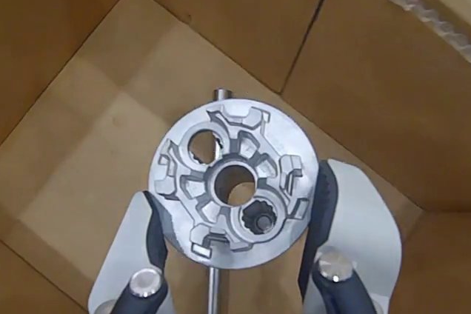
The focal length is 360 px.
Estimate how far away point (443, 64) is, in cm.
13.0
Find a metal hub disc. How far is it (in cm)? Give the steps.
Pixel: (261, 143)
Edges: (215, 267), (247, 99)
Apparent span = sqrt((247 - 215)**2 + (267 - 99)**2) = 171 px
Real span ~ 5.9 cm
Depth = focal length * real span / apparent span = 360 * 5.9 / 171 = 12.4 cm
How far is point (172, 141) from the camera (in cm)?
12.5
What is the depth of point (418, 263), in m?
0.239
